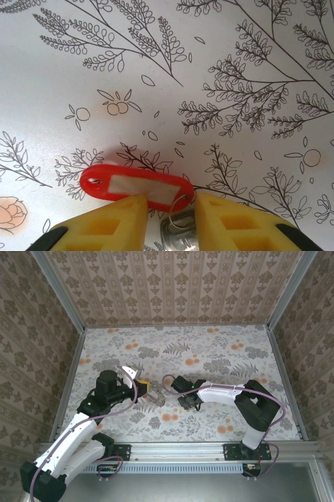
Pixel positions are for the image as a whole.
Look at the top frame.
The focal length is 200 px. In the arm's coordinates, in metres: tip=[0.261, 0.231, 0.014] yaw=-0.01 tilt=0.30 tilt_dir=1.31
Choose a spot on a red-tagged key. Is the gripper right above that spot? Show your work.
Red-tagged key: at (178, 236)
Where the gripper would land: (171, 203)
Offset right in the picture ≈ 0.004 m
Offset up in the picture ≈ -0.019 m
Picture right, in the arm's axes = (cos(yaw), sin(yaw)) = (cos(-0.01), sin(-0.01)) = (1.000, -0.010)
Picture up, in the arm's axes = (-sin(yaw), cos(yaw)) = (0.010, 1.000)
Move = offset right * picture right + offset up * picture up = 0.004 * (1.000, -0.010) + (-0.019) * (0.010, 1.000) = (0.004, -0.019) m
Goal = tip + move = (0.261, 0.231) + (0.004, -0.019) = (0.265, 0.212) m
Length of the move = sqrt(0.004^2 + (-0.019)^2) = 0.019 m
Lined up (within 0.02 m)? 0.019 < 0.02, so yes
